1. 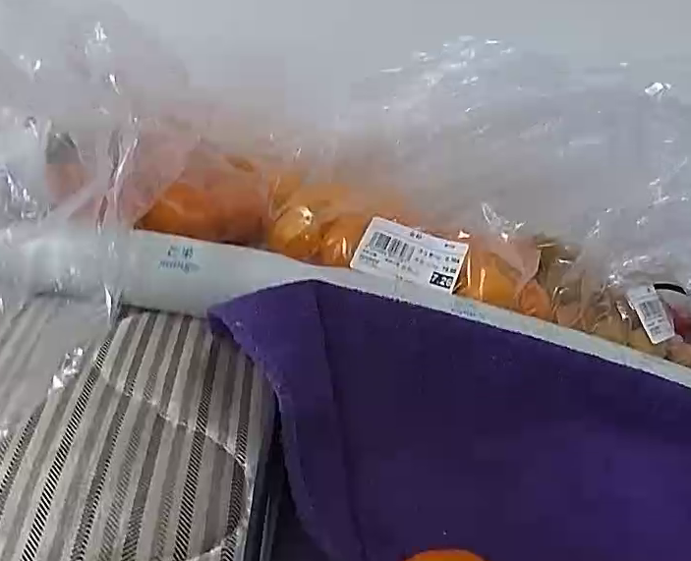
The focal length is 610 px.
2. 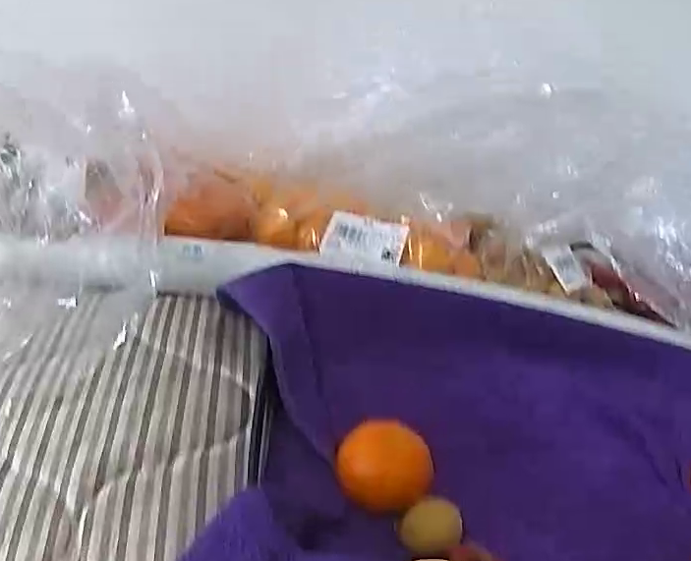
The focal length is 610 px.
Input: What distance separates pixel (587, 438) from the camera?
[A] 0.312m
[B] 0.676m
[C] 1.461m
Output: A
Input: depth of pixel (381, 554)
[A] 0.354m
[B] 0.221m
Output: B
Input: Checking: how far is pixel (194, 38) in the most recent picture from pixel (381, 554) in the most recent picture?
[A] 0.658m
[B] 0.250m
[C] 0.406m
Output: C
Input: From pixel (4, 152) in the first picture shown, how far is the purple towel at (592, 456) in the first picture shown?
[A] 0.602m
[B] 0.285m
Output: B
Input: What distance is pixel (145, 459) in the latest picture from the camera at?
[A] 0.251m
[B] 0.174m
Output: A
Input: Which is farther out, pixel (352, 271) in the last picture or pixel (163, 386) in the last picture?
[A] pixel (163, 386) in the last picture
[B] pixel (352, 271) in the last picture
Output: B
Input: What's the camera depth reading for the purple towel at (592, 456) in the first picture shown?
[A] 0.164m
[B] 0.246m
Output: B
